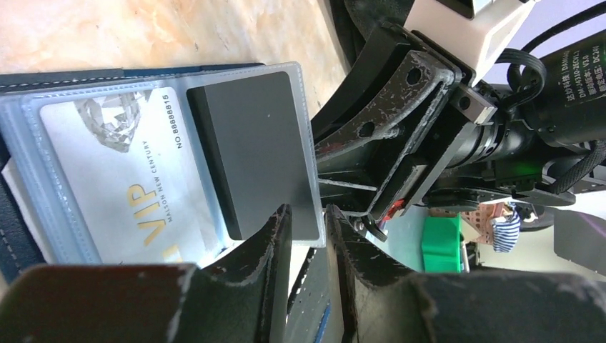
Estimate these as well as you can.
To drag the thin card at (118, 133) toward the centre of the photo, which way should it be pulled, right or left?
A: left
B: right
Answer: B
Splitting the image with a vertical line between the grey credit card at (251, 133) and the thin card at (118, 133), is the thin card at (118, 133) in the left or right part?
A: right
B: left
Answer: B
